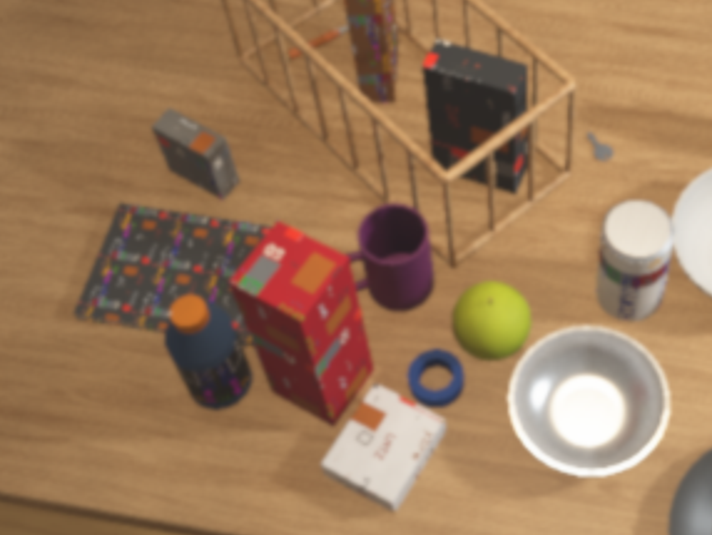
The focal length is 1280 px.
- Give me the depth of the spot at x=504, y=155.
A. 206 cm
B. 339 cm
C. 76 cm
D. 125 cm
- D.
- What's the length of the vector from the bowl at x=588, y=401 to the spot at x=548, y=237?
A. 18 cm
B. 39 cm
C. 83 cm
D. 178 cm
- A.
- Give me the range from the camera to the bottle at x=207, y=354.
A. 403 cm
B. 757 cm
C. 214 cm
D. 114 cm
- D.
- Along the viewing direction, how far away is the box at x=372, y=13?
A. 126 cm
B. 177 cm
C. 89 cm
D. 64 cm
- A.
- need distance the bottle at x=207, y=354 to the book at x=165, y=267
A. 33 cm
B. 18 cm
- B.
